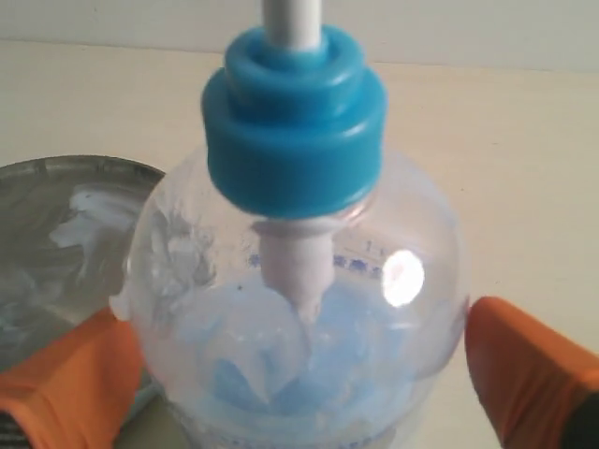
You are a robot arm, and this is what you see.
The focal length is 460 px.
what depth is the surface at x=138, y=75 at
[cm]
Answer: 52.8 centimetres from the camera.
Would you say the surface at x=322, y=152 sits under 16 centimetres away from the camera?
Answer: yes
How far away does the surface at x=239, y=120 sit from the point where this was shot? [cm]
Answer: It's 7.9 centimetres away.
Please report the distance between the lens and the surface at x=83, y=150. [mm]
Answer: Looks like 430 millimetres.
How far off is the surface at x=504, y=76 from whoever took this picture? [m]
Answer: The camera is 0.507 metres from the surface at x=504, y=76.
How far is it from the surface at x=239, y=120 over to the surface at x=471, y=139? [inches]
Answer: 15.4 inches
